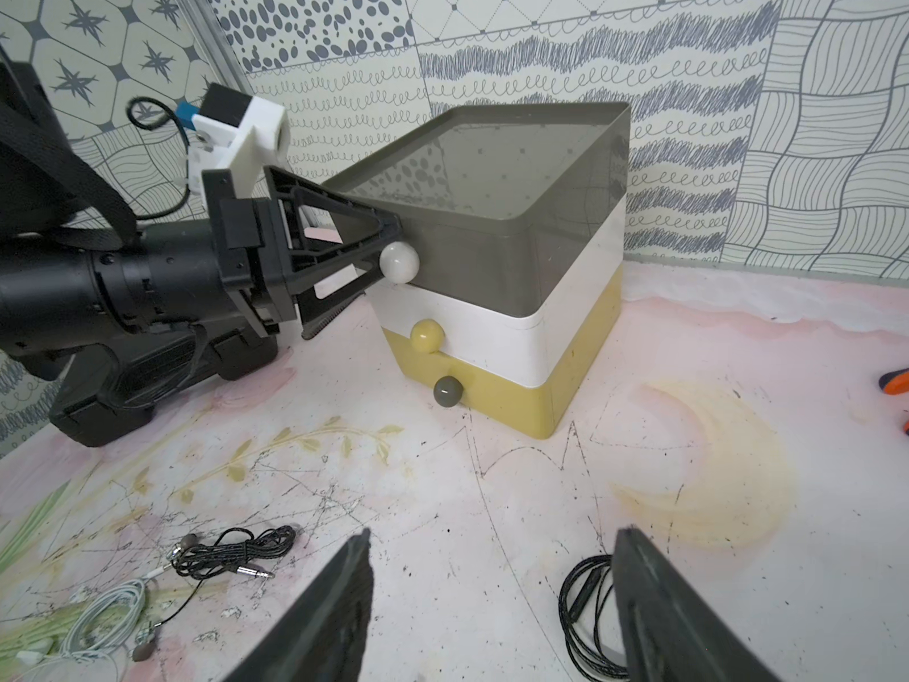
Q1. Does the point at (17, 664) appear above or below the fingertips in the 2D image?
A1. below

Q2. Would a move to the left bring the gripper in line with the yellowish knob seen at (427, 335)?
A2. yes

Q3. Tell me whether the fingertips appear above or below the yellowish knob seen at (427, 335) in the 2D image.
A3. below

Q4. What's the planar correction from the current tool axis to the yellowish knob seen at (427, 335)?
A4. left by 57 mm, down by 60 mm

